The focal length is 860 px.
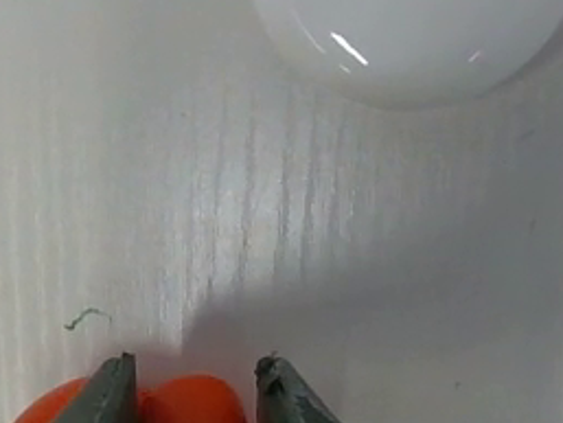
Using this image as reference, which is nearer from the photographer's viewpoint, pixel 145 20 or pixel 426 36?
pixel 426 36

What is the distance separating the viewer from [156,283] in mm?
162

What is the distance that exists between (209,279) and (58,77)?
48 mm

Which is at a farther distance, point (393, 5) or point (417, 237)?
point (417, 237)

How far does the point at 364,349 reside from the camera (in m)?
0.151

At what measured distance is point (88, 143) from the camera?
163 millimetres

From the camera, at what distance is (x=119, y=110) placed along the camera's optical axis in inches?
6.29

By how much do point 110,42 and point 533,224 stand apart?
0.081m

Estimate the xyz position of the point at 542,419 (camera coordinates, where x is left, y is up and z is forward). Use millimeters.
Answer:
(-43, -35, 144)

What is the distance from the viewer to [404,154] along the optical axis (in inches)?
5.72

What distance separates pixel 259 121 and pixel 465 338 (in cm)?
5.1

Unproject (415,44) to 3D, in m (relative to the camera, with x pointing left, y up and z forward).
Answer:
(-0.019, 0.023, 0.126)

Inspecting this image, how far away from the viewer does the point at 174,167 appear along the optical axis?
0.518ft

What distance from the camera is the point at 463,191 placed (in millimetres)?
143

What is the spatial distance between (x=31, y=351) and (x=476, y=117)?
0.099 m

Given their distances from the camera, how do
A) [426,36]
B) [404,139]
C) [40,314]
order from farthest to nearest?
[40,314]
[404,139]
[426,36]

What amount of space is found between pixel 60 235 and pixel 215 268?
0.033 m

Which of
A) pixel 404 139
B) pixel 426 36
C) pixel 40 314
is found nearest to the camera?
pixel 426 36

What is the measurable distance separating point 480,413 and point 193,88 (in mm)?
76

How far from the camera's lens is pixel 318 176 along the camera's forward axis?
5.91 inches

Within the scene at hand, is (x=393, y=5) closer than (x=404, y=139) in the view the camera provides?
Yes

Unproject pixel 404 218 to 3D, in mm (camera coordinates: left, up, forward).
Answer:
(-20, -1, 147)

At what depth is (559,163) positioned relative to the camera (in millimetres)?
138
